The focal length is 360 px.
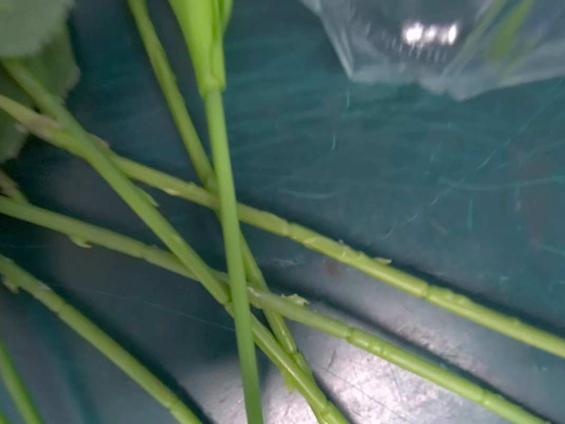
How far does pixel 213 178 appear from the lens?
0.386 feet

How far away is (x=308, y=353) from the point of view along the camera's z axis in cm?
12.2

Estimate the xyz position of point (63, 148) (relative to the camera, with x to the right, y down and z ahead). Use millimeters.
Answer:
(-73, -19, 118)

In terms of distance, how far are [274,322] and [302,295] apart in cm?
1.3

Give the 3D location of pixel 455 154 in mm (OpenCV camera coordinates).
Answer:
(55, -16, 123)

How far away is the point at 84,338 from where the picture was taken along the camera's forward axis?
0.118 meters

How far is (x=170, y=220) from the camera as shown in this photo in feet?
0.390

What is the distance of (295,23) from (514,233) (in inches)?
3.71

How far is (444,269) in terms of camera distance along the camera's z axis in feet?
0.405

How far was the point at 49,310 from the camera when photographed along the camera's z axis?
118 millimetres

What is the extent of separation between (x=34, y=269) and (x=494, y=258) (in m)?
0.158

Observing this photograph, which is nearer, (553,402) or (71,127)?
(71,127)

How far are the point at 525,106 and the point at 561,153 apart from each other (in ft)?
0.061

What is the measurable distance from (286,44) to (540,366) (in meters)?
0.134

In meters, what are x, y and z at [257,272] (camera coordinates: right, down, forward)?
(-0.009, 0.020, 0.119)

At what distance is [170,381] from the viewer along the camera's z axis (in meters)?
0.120

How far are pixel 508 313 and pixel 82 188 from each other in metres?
0.151

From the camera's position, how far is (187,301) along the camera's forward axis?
0.120 metres

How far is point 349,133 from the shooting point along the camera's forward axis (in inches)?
4.75
